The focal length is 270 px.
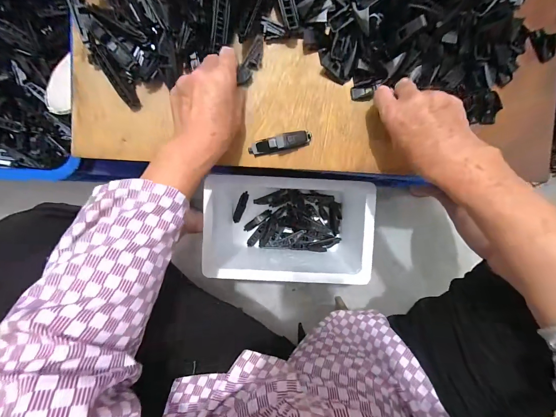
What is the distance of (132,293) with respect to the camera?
0.229 metres

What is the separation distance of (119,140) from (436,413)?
20.38 inches

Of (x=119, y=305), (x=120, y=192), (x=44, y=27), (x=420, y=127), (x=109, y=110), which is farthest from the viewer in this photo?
(x=44, y=27)

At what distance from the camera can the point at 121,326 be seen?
225 mm

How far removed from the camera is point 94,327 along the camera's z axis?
20.9 centimetres

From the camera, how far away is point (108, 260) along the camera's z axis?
223mm

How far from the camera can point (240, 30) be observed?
0.335 meters

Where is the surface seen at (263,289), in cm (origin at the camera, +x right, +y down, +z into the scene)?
(-3.7, 20.8, 69.8)

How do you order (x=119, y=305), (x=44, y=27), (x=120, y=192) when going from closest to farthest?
(x=119, y=305) → (x=120, y=192) → (x=44, y=27)

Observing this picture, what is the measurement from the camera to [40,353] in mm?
188

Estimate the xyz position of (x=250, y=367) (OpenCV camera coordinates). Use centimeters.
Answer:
(-3.2, 18.5, 31.7)

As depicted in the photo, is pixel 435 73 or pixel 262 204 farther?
pixel 262 204

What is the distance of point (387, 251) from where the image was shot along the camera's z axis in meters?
0.691

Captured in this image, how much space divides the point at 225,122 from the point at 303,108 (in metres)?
0.122

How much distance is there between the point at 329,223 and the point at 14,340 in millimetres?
560

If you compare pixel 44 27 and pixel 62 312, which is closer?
pixel 62 312

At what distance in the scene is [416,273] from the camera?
670 millimetres

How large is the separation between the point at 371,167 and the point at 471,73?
0.539 feet

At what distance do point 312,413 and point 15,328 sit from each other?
0.220 meters

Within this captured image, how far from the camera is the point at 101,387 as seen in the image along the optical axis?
7.35 inches

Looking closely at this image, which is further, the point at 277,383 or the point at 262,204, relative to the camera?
the point at 262,204

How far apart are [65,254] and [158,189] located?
0.091 metres

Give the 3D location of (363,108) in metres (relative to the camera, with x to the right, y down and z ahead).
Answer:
(0.114, -0.134, 0.360)
